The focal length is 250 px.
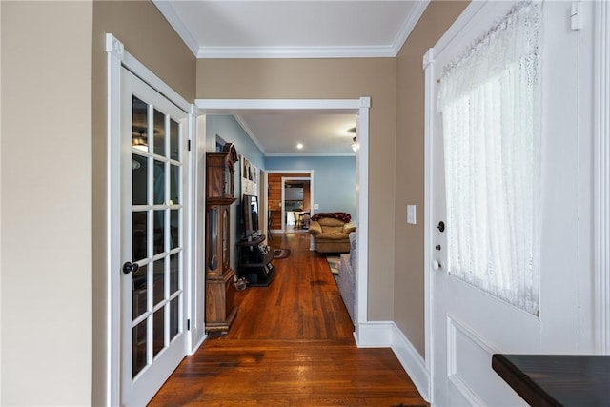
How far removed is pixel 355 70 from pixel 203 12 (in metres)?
1.20

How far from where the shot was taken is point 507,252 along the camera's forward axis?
90 centimetres

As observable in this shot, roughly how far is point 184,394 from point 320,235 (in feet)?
13.9

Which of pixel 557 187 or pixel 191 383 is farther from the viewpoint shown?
pixel 191 383

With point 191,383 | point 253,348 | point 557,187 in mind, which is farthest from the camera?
point 253,348

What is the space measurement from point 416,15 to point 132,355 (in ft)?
8.73

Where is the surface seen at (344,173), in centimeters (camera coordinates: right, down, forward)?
(112, -84, 696)

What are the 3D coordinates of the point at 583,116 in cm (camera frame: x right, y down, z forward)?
(75, -23, 66)

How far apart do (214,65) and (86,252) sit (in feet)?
5.69

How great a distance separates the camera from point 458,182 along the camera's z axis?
1150mm

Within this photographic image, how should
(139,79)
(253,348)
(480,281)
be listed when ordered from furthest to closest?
(253,348) > (139,79) > (480,281)

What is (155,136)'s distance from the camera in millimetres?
1536

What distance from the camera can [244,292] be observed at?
3350mm

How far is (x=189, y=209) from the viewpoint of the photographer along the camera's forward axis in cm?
193

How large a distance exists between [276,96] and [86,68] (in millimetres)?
1279

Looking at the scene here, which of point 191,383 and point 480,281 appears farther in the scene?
point 191,383

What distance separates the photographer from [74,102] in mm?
1035

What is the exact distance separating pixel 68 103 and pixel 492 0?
1.78m

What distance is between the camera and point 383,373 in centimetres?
173

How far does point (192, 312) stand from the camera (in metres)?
1.97

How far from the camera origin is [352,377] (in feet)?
5.52

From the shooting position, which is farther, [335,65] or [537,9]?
[335,65]

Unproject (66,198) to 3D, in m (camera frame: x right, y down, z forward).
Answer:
(-1.01, -0.02, 1.04)
